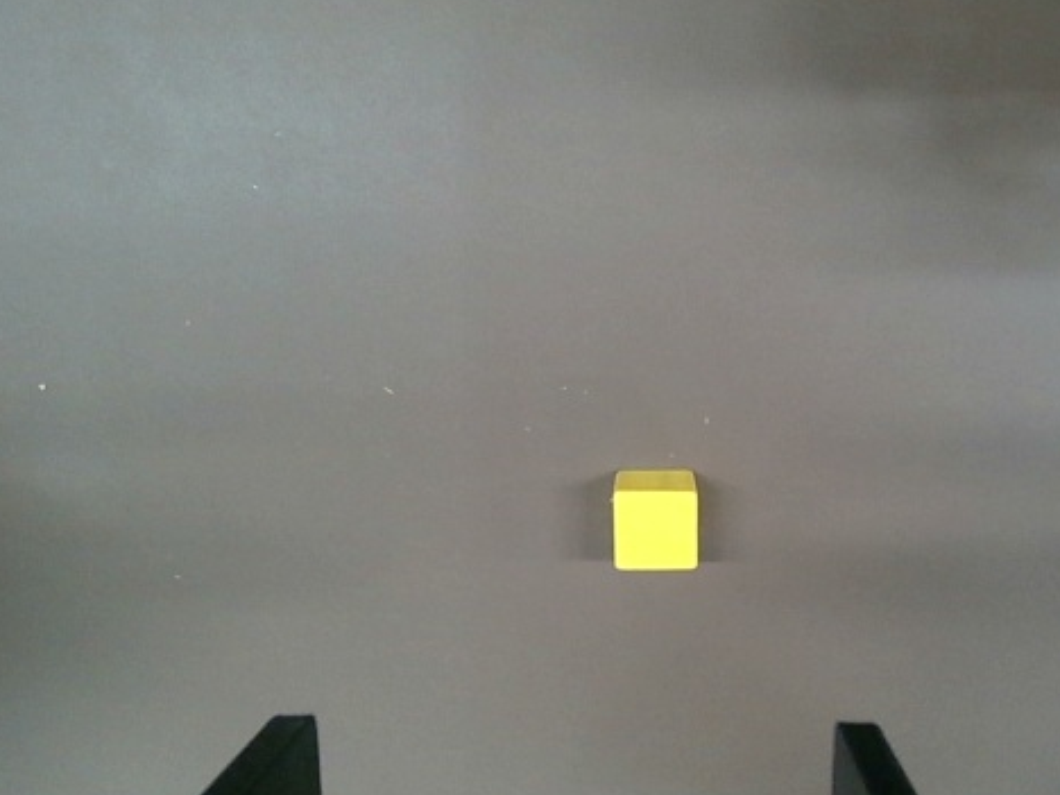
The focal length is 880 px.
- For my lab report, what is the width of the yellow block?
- 1.9 in.
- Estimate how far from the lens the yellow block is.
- 20.2 in.
